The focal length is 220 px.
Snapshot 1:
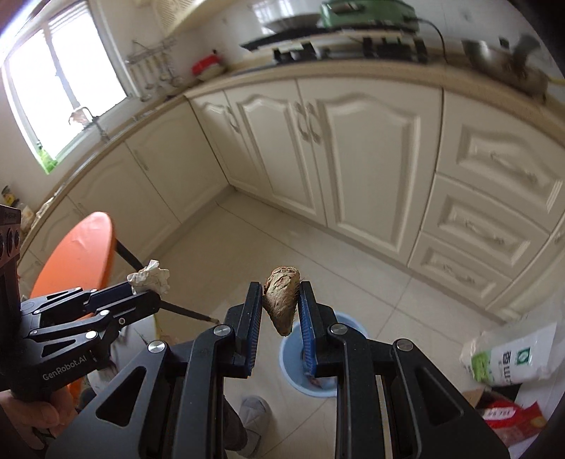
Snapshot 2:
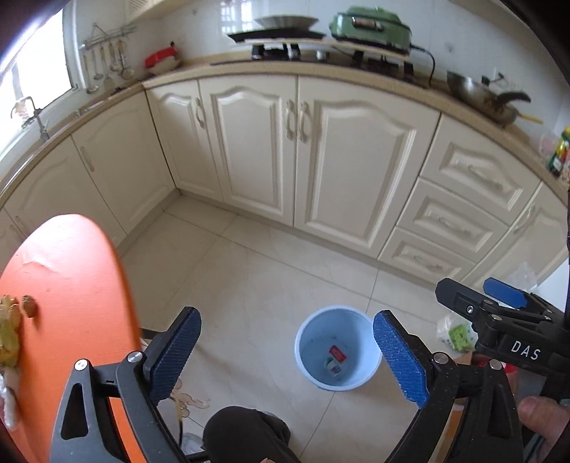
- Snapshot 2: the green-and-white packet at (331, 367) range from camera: 74.1 cm
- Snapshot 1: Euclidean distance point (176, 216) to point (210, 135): 55.3 cm
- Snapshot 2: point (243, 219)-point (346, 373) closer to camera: point (346, 373)
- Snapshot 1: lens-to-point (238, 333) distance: 7.9 cm
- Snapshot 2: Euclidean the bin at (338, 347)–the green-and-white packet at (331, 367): 8.4 cm
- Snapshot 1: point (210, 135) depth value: 115.7 cm
